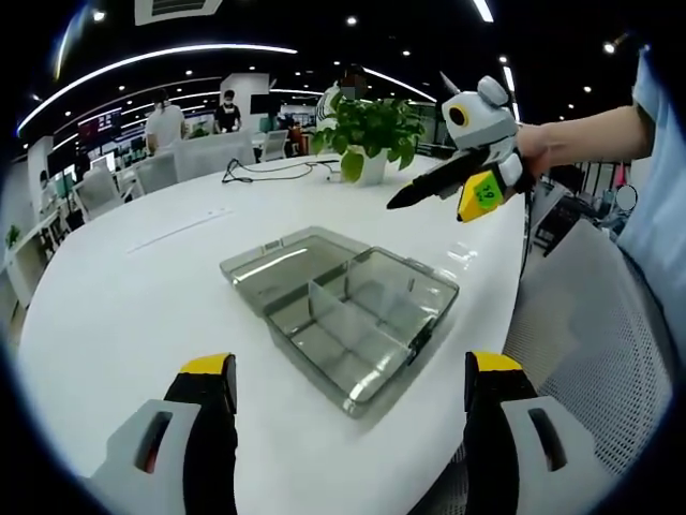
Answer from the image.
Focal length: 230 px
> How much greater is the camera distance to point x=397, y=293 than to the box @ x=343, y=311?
8.2 centimetres
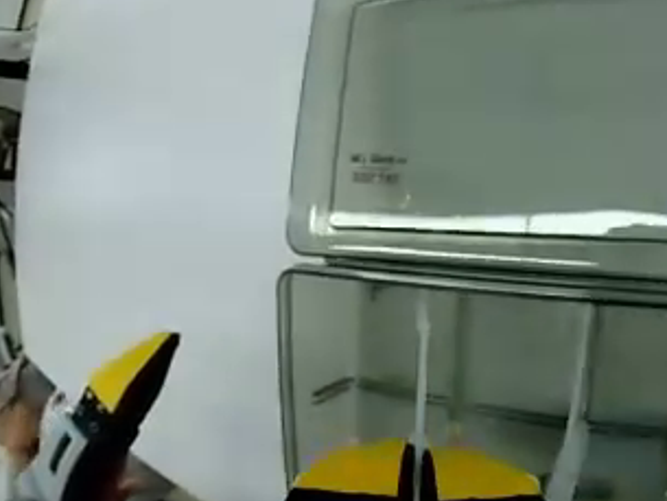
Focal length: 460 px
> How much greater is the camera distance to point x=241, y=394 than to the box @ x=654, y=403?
13.2 centimetres
